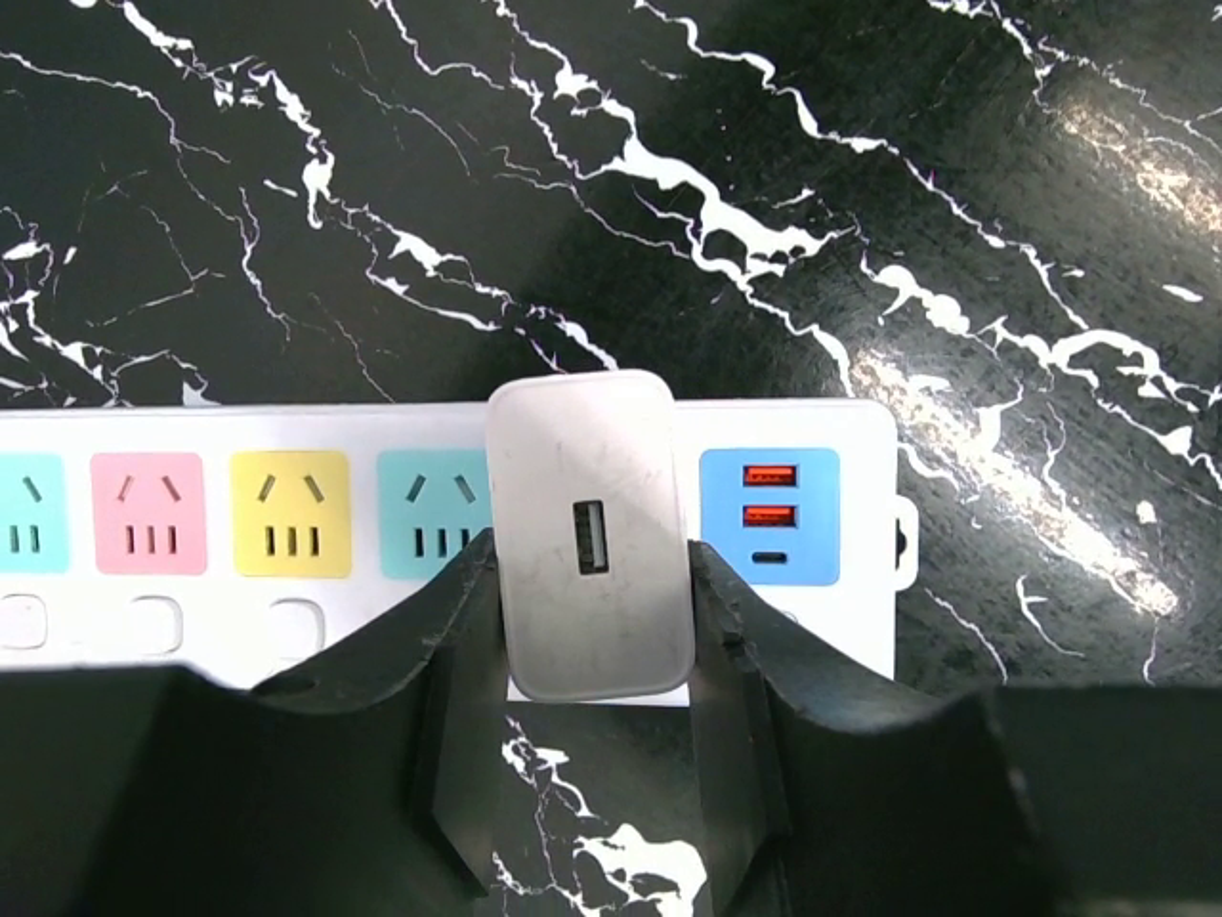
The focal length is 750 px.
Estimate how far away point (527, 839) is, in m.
0.227
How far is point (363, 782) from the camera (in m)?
0.052
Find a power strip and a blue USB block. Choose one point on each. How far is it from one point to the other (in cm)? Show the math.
Power strip: at (214, 539), depth ≈ 19.8 cm
Blue USB block: at (770, 501), depth ≈ 18.3 cm
Offset across the image ≈ 14.5 cm
Depth offset = 19.8 − 18.3 = 1.5 cm
Total distance = √(offset across the image² + depth offset²) = √(14.5² + 1.5²) = 14.6 cm
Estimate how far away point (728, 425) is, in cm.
18.2
